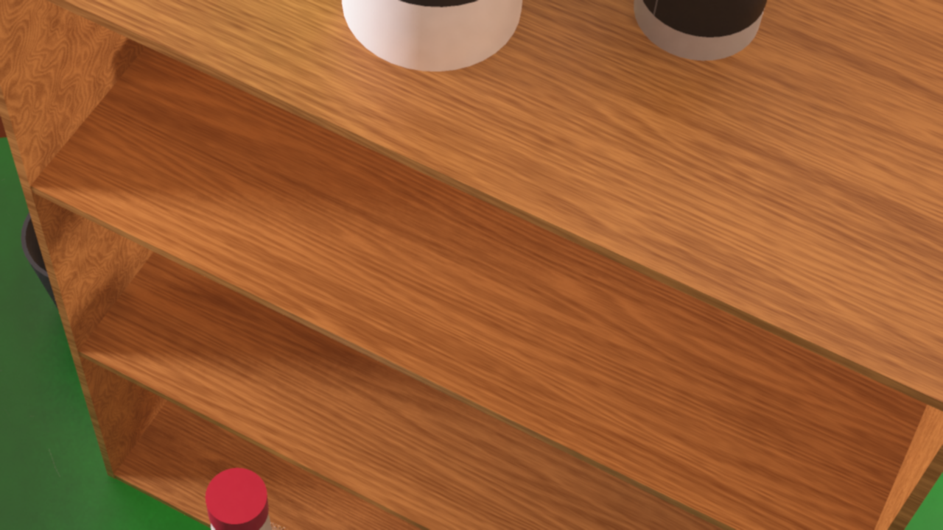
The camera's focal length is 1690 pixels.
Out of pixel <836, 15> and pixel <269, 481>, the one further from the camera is pixel <269, 481>.
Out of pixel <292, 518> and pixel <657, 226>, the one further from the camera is pixel <292, 518>.
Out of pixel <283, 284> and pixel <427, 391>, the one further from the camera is pixel <427, 391>.
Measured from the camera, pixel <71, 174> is 86.5 cm away.
